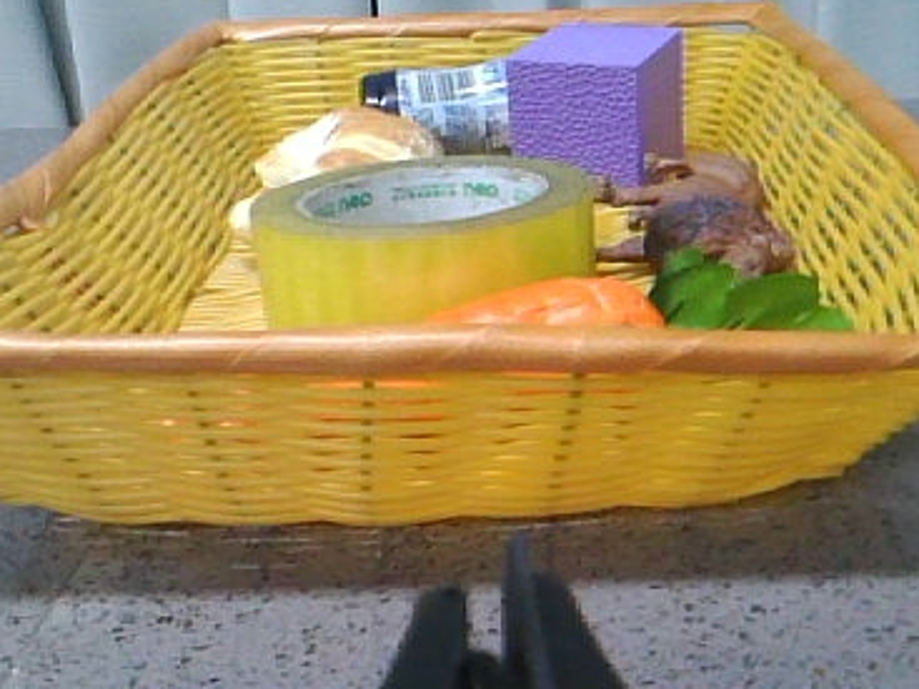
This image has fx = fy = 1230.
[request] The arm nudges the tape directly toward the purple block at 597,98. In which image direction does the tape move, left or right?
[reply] right
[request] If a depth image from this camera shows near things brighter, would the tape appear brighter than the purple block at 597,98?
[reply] yes
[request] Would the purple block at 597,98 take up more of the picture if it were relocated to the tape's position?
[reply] yes
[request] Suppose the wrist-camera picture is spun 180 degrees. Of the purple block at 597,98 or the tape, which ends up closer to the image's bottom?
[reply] the purple block
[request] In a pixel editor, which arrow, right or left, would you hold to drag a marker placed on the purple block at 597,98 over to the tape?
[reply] left
